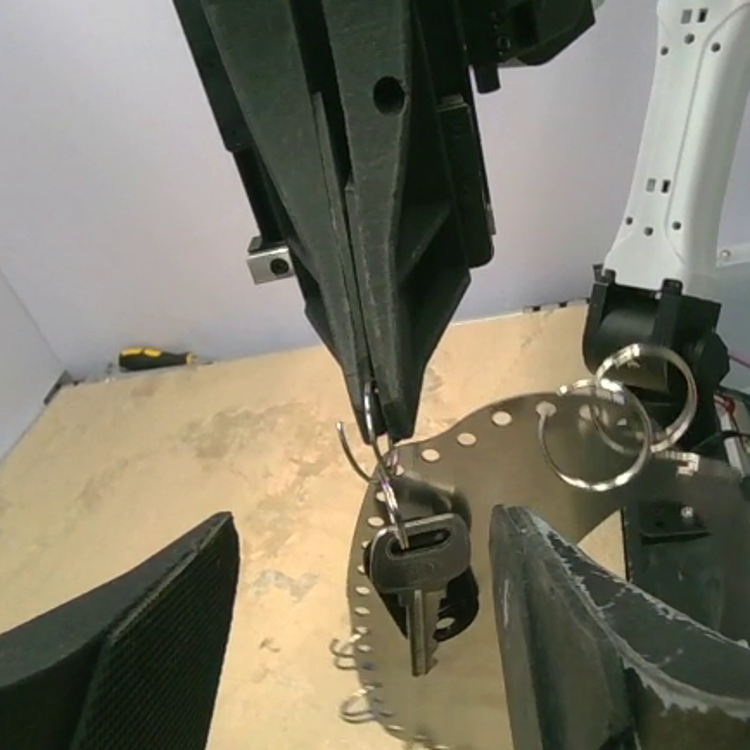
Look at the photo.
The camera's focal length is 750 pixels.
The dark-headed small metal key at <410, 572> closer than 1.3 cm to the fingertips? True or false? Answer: False
